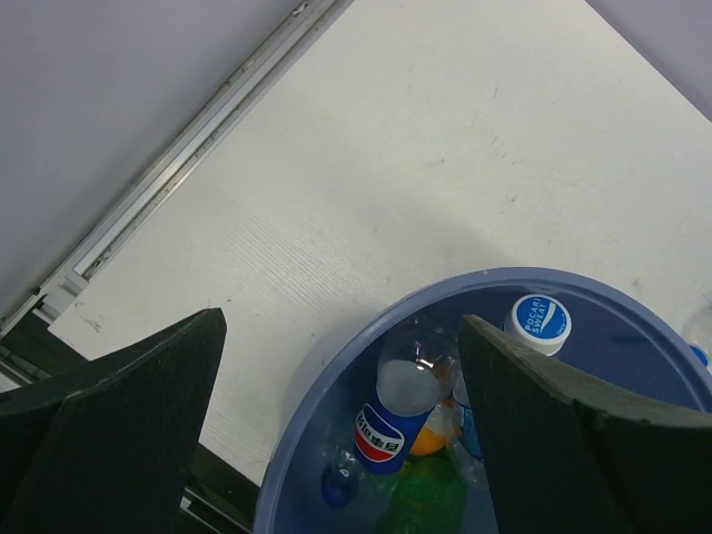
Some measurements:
Guess how far the spot at <688, 197> is from the lens. No need to be exact. Don't use digits.
Answer: fifty-six centimetres
Guess how far the spot at <595, 167> is from the lens. No need to be exact. Don't use digits.
Answer: fifty-four centimetres
Guess how far the spot at <37, 340> is from the lens. No need to be exact. Don't use digits.
Answer: forty-one centimetres
Guess how far the spot at <645, 227> is from the lens. No need to be exact. Don't use digits.
Answer: fifty-four centimetres
Guess how far the spot at <302, 170> is from the lens. No need to be exact. Don't use digits.
Answer: forty-six centimetres
Guess how far the spot at <468, 105> is from the lens. No need to be exact. Don't use digits.
Answer: fifty-one centimetres
Is the spot at <89, 256> less than 80 centimetres away from where the picture was taken? Return a boolean.
Answer: true
